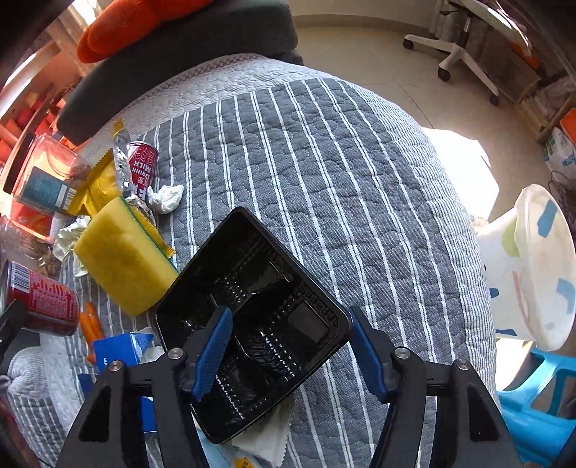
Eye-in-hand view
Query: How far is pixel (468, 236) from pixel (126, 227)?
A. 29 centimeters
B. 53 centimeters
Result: A.
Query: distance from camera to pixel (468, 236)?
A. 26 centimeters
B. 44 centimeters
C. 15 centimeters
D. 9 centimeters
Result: C.
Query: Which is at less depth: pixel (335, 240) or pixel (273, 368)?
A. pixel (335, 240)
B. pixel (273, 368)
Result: B.
